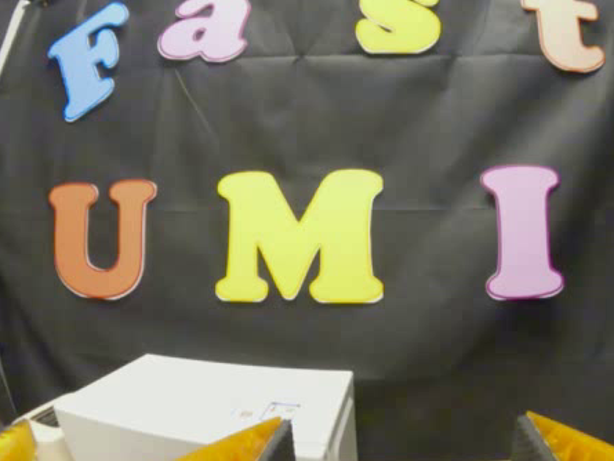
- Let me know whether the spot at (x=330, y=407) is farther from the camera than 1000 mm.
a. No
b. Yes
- a. No
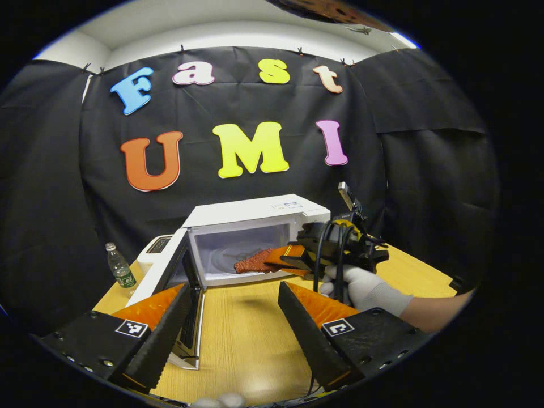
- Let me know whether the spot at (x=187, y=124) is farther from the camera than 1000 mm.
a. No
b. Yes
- a. No
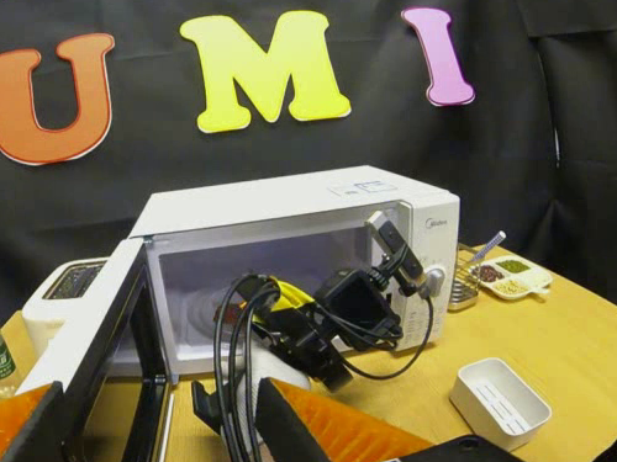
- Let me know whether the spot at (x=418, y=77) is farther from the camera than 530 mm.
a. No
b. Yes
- b. Yes
